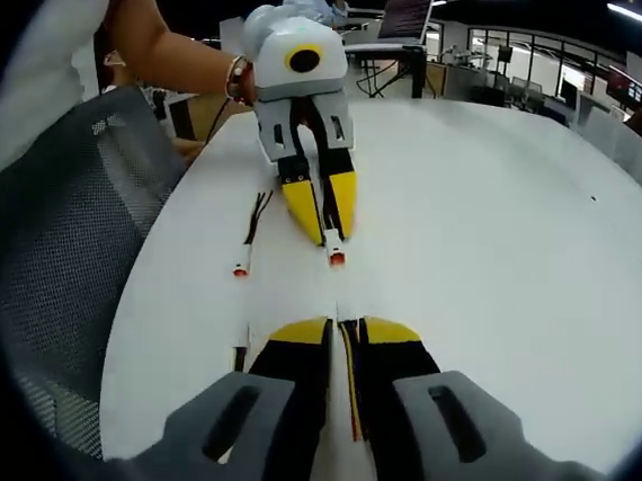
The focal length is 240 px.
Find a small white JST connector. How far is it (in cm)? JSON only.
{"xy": [333, 245], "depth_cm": 16.5}
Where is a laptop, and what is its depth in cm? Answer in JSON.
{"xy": [408, 27], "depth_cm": 48.2}
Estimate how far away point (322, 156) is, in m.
0.184
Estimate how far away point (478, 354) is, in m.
0.100
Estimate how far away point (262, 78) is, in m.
0.157
